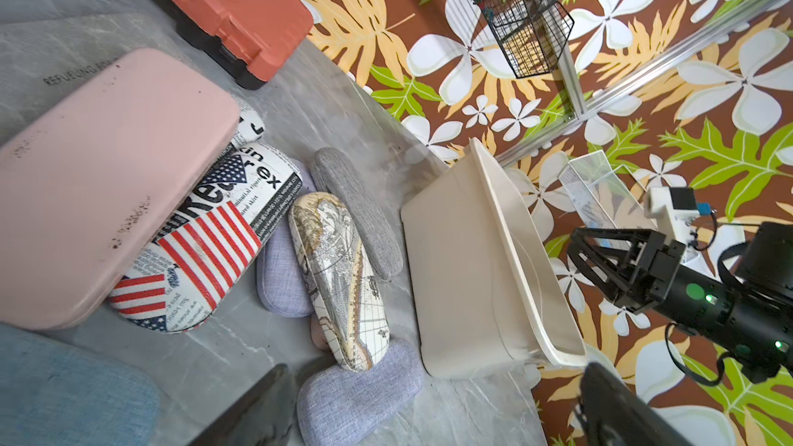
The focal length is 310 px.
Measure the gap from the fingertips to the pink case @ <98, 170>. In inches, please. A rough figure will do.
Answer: 8 inches
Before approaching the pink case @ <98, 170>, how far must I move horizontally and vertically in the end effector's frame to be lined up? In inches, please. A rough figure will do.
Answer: left by 7 inches, up by 1 inch
